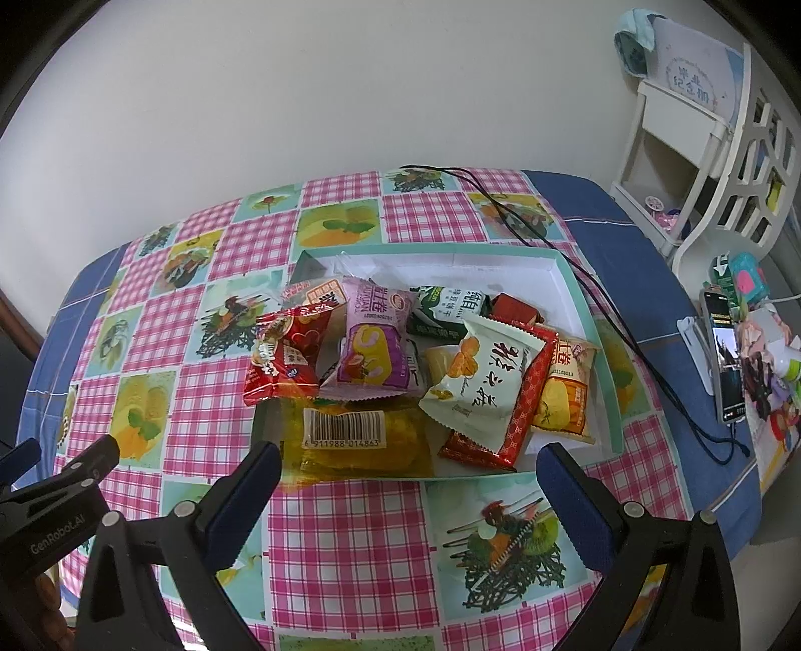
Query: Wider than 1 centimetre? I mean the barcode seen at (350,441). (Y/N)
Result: Y
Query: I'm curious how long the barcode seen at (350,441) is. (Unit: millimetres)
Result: roughly 49 millimetres
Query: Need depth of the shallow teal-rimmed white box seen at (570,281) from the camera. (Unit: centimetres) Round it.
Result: roughly 29 centimetres
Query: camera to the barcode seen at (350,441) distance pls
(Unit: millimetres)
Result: roughly 172 millimetres
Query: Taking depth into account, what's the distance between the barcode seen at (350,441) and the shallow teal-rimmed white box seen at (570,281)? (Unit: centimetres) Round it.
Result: roughly 27 centimetres
